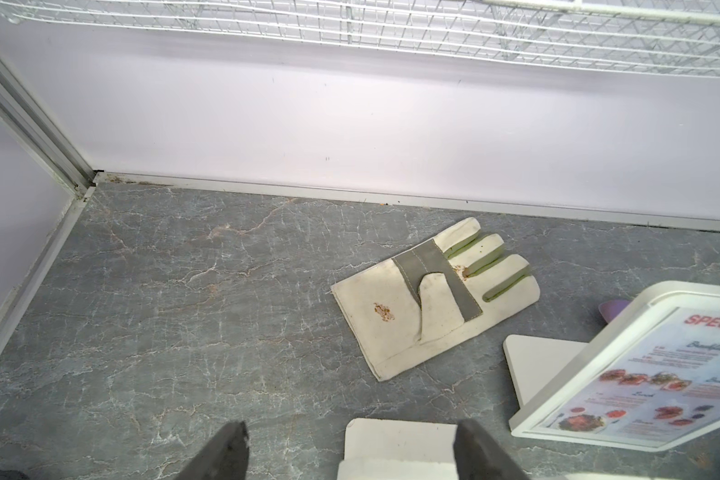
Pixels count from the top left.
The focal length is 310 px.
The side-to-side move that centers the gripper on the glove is one hundred four millimetres right.
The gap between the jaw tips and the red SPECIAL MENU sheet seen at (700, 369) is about three hundred four millimetres.
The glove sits four hundred one millimetres from the camera.
